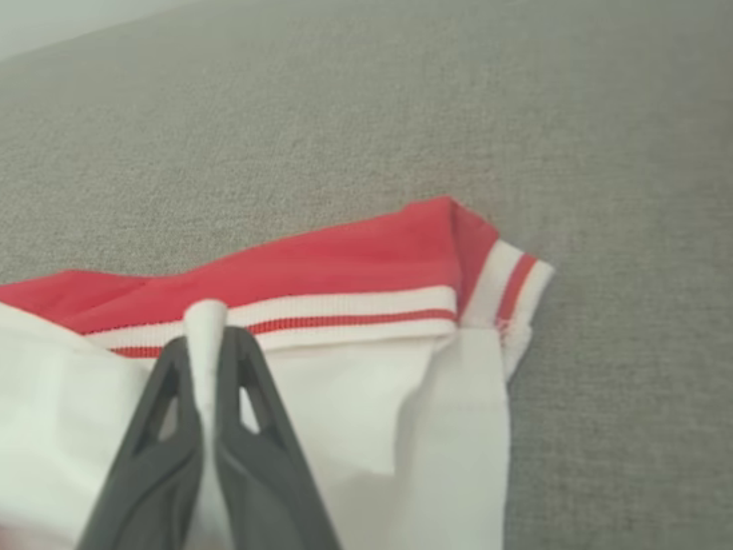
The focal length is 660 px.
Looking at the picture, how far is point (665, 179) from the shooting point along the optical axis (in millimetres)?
190

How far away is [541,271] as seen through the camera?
170 millimetres

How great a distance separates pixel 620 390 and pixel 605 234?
46mm

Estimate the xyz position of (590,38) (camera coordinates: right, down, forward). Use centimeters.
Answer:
(7.4, -8.1, 25.3)

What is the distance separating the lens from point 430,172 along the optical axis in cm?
22.2

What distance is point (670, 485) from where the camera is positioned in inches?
5.41

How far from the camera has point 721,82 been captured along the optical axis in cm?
21.3

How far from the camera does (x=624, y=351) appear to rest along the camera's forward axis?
15.8 cm

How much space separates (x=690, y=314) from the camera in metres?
0.161

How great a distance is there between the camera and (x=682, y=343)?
15.6cm

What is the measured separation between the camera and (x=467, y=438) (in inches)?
5.64

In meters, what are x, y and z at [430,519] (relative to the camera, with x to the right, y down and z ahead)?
(0.012, 0.047, 0.133)

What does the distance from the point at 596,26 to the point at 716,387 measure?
15.5cm

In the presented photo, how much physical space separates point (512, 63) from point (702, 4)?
0.059 metres

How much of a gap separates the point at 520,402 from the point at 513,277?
30 mm

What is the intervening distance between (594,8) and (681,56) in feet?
0.170

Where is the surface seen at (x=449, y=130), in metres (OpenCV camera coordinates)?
(0.026, -0.049, 0.236)

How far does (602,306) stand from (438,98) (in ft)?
0.379
